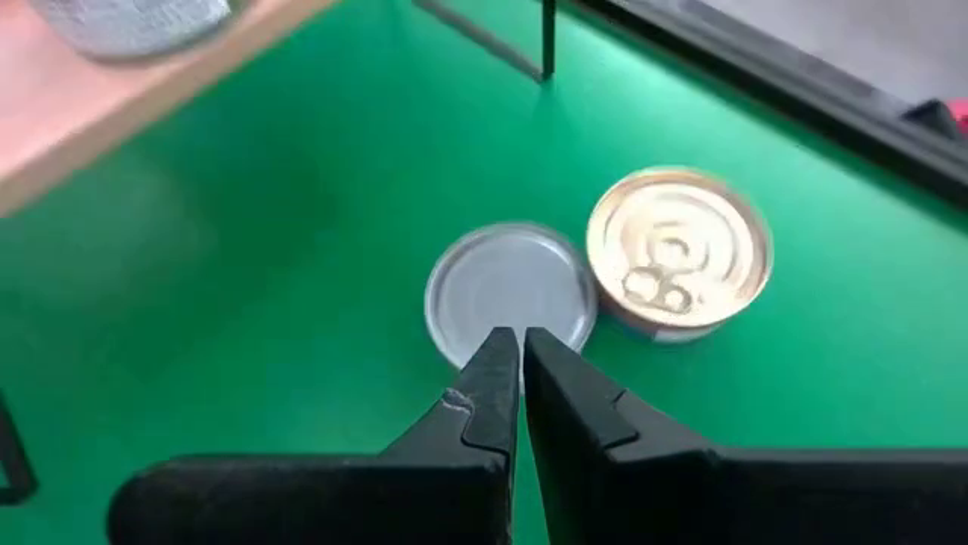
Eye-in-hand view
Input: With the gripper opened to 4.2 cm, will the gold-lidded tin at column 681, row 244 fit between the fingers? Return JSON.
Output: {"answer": false}
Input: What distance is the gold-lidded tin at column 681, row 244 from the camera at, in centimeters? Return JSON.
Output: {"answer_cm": 24.3}
